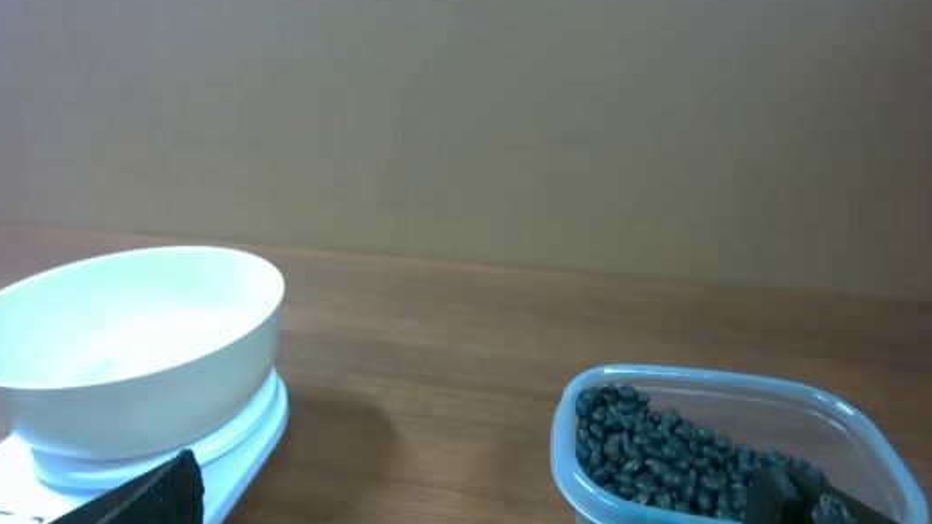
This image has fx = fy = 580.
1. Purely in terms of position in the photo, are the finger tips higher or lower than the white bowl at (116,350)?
lower
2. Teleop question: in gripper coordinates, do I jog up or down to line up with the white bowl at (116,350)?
down
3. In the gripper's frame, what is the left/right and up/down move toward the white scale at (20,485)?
9.8 inches left / 6.2 inches down
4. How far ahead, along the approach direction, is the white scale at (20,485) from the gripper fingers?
6.3 inches
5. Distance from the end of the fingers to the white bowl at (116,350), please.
14.9 inches
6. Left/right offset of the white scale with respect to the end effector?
9.8 inches left
